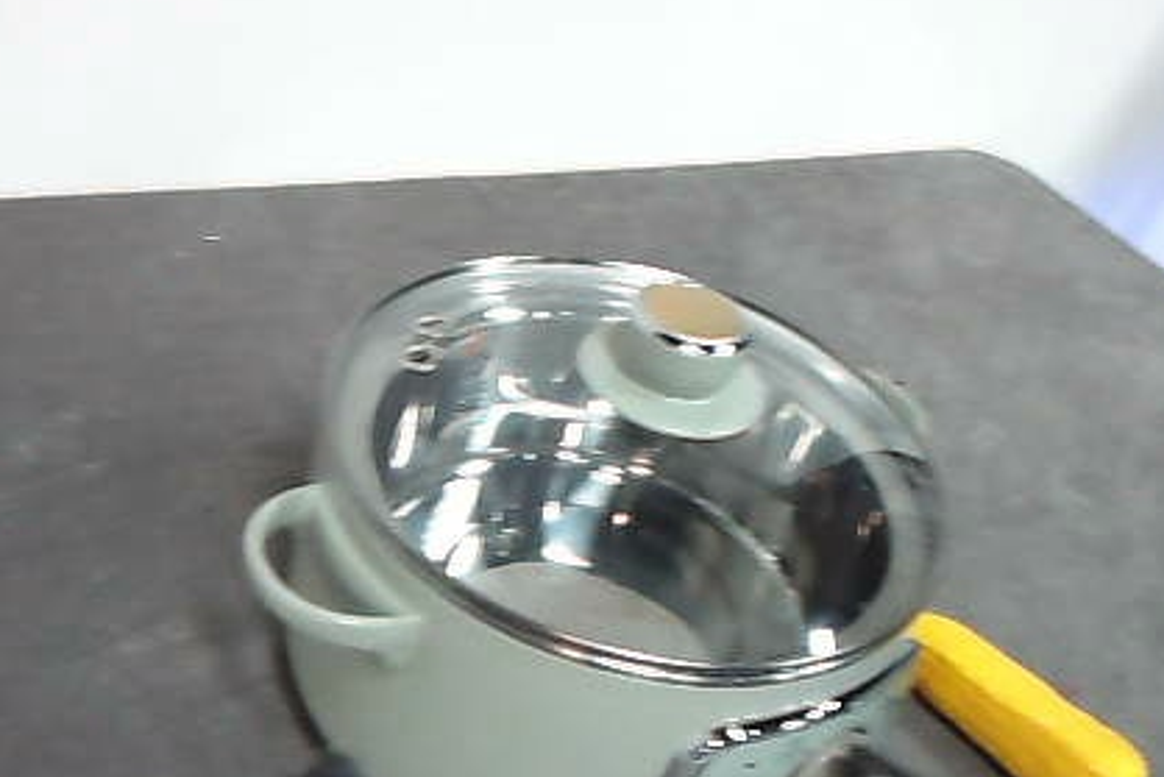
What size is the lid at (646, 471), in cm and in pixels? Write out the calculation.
True span ≈ 23.3 cm
Edges: (336, 394), (933, 543)
Apparent span = √((933 − 336)² + (543 − 394)²) = 615 px
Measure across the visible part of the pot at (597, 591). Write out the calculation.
True span ≈ 21.7 cm
Edges: (322, 430), (882, 723)
Apparent span = √((882 − 322)² + (723 − 430)²) = 632 px
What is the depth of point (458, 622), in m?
0.392
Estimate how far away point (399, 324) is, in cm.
48.6
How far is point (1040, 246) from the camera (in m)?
1.036
